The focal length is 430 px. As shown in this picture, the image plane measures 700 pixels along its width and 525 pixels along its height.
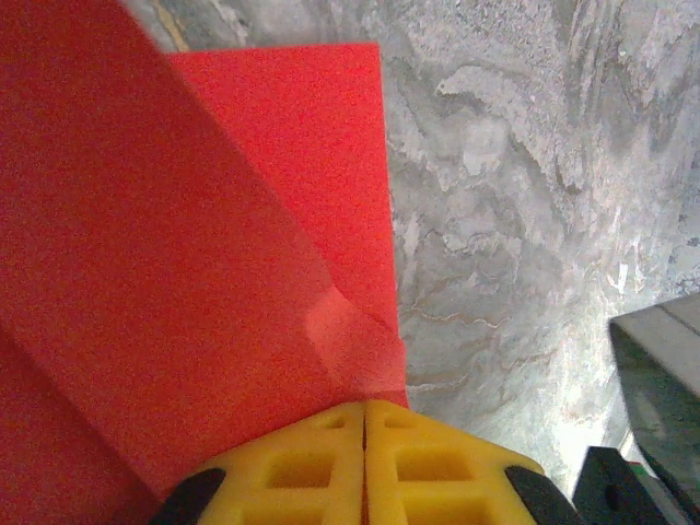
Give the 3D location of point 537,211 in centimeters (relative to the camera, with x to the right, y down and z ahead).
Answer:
(6.5, -1.8, 15.2)

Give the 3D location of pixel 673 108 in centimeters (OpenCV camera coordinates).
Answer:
(22.5, -10.9, 30.0)

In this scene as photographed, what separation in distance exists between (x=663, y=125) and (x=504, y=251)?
9.26 inches

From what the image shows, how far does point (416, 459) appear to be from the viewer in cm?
7.1

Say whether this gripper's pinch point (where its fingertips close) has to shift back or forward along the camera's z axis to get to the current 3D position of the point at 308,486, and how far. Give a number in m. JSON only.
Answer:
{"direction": "back", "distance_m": 0.023}

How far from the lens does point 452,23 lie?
0.305ft

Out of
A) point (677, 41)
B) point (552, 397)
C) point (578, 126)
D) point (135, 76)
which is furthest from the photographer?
point (677, 41)

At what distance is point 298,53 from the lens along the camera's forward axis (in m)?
0.063

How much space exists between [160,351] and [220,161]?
2.6 centimetres

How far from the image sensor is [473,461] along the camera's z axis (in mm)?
65

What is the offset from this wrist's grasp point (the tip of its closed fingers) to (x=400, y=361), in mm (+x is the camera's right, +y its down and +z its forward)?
(9, -13, 3)

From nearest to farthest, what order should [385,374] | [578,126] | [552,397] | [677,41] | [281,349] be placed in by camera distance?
[281,349] → [385,374] → [578,126] → [552,397] → [677,41]

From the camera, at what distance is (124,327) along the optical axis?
51mm

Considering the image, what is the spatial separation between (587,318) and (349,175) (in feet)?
0.723

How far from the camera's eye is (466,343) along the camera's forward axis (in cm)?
13.1

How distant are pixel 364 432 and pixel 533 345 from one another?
5.04 inches

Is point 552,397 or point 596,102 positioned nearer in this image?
point 596,102

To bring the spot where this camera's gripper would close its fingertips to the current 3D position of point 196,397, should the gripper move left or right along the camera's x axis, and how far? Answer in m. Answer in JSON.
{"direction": "left", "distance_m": 0.024}

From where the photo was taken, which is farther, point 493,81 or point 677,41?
point 677,41

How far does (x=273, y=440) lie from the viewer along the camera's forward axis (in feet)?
0.237

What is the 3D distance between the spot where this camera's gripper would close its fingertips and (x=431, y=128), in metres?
0.067

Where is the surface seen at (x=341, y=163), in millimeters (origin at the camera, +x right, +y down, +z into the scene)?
(-2, -17, 71)

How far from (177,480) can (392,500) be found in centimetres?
3.1

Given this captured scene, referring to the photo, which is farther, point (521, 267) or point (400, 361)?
point (521, 267)

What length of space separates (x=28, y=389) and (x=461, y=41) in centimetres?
10.1

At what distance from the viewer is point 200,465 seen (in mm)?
63

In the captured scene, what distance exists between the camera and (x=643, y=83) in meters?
0.225
